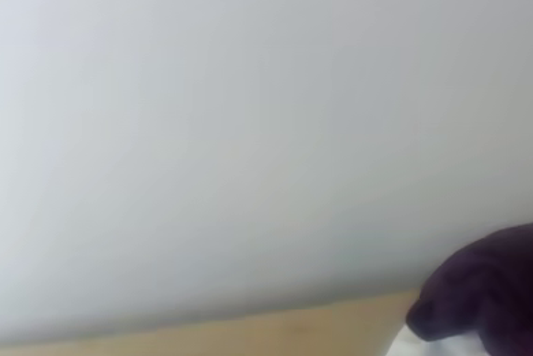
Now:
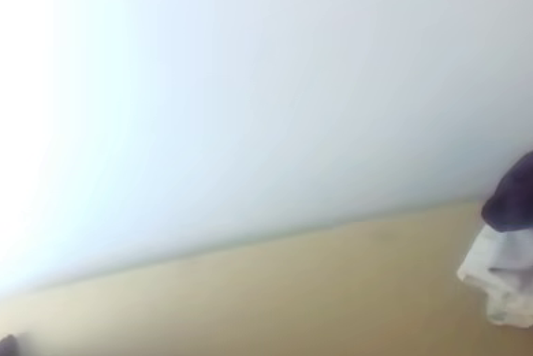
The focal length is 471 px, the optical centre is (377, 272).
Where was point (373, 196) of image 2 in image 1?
[283, 285]
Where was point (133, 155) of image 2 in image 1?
[35, 220]
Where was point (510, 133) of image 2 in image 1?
[431, 222]
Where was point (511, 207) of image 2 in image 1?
[441, 313]
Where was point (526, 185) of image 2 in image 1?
[460, 288]
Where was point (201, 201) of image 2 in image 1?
[102, 278]
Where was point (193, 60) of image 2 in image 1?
[104, 123]
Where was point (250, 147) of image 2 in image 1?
[156, 224]
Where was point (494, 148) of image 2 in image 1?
[413, 238]
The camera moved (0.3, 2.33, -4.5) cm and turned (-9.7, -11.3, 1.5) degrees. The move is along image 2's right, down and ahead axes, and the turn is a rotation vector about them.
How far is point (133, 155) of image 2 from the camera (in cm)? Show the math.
Match in image 1: (35, 220)
Lens distortion: too large to triangulate
Estimated depth ≈ 67.0 cm
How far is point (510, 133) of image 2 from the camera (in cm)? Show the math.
Match in image 1: (431, 222)
Lens distortion: too large to triangulate
Estimated depth ≈ 66.9 cm
